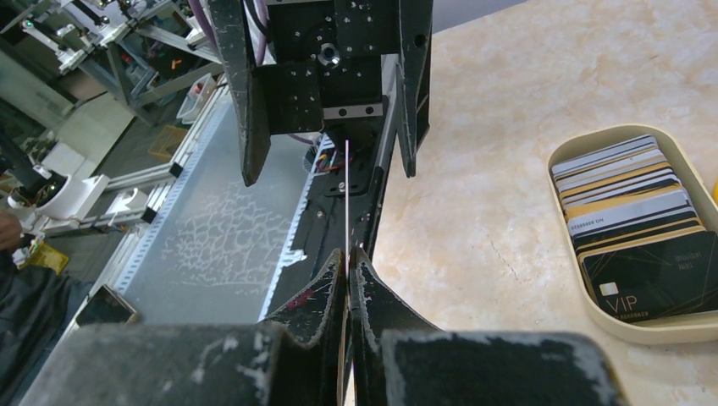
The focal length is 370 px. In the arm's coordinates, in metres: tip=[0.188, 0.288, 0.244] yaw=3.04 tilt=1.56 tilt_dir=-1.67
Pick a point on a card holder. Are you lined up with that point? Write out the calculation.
Card holder: pixel (689, 327)
Where the gripper would land if it went straight down: (470, 385)
Gap right in the picture ≈ 0.151 m
Gap up in the picture ≈ 0.007 m
Picture right, in the arm's axes = (cos(yaw), sin(yaw)) = (cos(3.04), sin(3.04)) = (-0.995, 0.101)
Picture up, in the arm's axes = (-sin(yaw), cos(yaw)) = (-0.101, -0.995)
Move = gap right × picture right + gap up × picture up = 0.151 × (-0.995, 0.101) + 0.007 × (-0.101, -0.995) = (-0.151, 0.008) m
Target = tip + move = (0.188, 0.288) + (-0.151, 0.008) = (0.037, 0.296) m
Length of the move = √((-0.151)² + 0.008²) = 0.151 m
Lined up (within 0.02 m)? 0.151 ≥ 0.02, so no
